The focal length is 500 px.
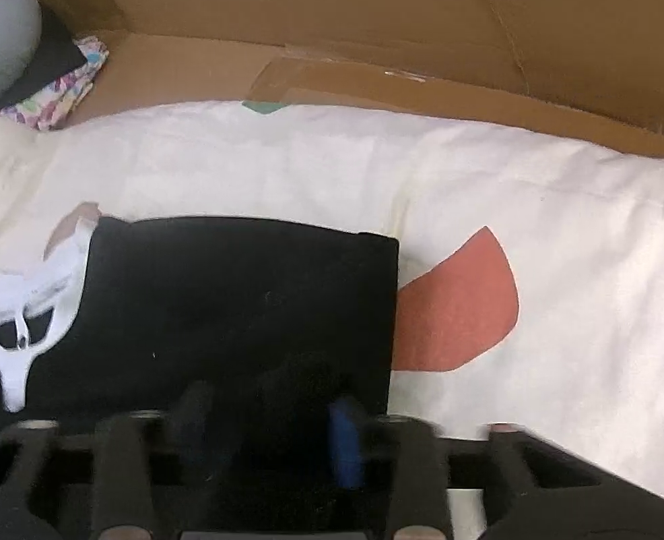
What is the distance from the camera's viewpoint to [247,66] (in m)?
0.396

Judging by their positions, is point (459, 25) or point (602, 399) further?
point (459, 25)

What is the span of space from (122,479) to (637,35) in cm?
21.9

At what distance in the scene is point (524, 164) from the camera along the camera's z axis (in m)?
0.219

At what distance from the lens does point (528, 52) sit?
0.222m

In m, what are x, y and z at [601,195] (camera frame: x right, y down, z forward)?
(0.117, -0.032, 0.194)

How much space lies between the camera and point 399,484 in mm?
71

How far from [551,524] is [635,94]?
20.7 cm

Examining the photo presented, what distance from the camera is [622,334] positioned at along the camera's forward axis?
0.166 m

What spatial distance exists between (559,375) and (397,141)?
0.147 metres

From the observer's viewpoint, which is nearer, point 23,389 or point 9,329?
point 23,389

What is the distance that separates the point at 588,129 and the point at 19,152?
0.536 m

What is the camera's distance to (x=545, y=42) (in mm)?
206

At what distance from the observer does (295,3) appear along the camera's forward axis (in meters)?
0.317

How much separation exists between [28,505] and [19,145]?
54.2cm

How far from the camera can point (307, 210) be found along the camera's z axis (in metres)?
0.267

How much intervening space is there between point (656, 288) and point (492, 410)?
0.081 meters

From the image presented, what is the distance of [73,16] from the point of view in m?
0.563

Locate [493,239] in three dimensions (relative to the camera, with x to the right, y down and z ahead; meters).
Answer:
(0.070, -0.013, 0.210)

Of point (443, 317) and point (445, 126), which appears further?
point (445, 126)

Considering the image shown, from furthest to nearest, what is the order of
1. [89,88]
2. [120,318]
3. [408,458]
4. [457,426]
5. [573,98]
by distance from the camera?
[89,88]
[120,318]
[573,98]
[457,426]
[408,458]

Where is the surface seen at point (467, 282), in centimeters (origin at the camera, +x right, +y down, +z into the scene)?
(5.7, 0.5, 20.8)

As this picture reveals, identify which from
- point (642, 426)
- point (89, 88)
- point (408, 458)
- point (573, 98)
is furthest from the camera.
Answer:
point (89, 88)
